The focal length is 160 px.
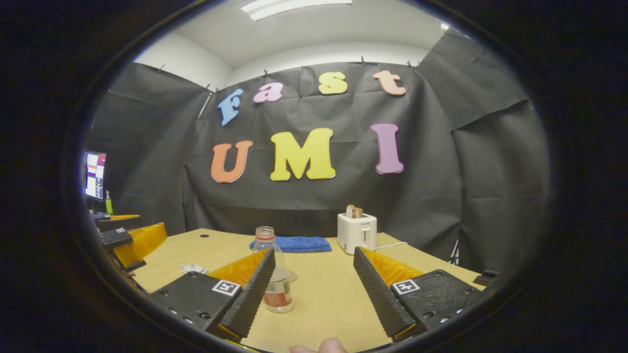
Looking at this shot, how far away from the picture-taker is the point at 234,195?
2.840 feet

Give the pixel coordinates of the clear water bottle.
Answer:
(276, 276)

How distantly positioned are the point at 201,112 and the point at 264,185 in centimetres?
122.6

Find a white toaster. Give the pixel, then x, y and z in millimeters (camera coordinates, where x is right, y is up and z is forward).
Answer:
(357, 232), at (151, -212, 525)

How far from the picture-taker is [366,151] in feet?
2.54

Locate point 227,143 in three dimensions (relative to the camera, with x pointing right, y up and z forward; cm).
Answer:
(-63.0, 30.0, 96.9)

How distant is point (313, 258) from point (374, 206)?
411mm

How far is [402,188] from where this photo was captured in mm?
709

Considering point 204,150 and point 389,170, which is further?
point 204,150

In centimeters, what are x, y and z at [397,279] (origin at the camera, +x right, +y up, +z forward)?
(5.5, -7.5, 7.4)

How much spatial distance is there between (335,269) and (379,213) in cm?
42.7

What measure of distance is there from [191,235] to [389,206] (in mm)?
1119

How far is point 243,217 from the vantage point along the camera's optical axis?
0.84 meters

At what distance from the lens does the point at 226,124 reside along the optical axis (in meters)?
1.02

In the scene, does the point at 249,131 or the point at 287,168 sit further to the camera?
the point at 249,131

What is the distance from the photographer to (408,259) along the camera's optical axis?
411mm

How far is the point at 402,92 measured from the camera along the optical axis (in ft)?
2.60

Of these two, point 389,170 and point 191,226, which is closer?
point 389,170

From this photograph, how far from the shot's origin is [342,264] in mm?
459
